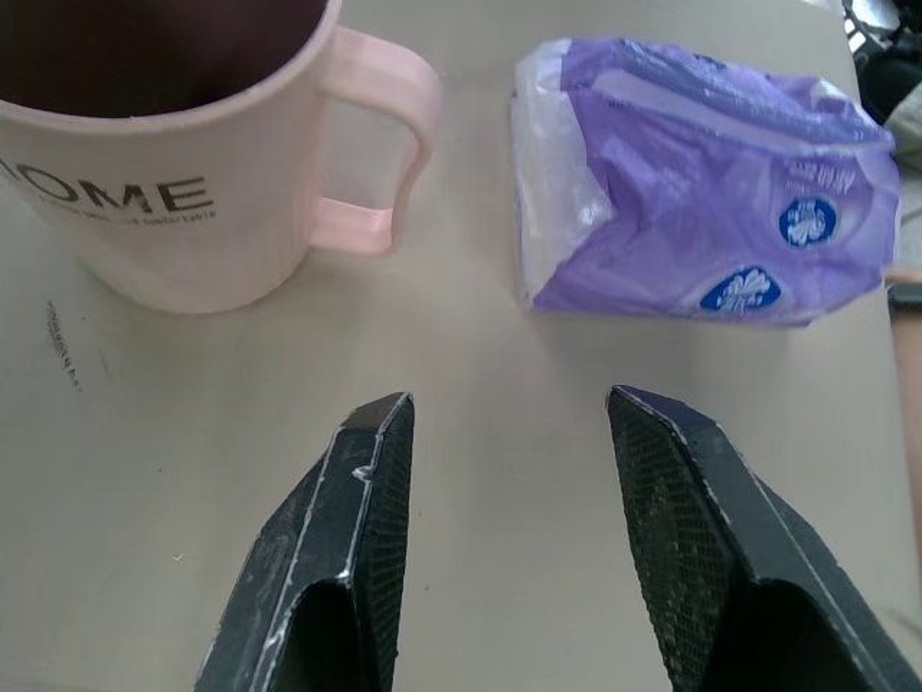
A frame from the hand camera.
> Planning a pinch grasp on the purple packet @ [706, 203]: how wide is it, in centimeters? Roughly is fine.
9 centimeters
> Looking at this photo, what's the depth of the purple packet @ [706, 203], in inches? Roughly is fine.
7 inches
